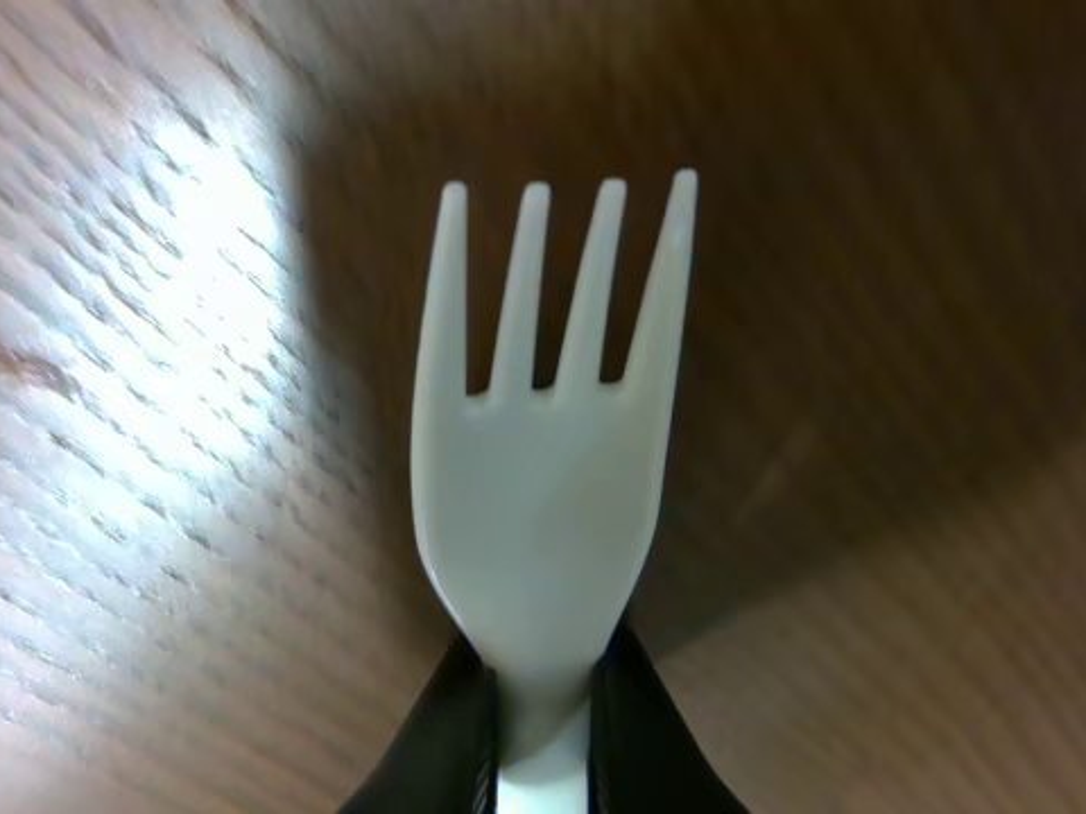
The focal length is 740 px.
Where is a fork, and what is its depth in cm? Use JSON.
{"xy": [537, 462], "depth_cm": 7.3}
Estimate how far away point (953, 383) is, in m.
0.075
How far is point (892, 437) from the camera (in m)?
0.079
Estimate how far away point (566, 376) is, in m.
0.069
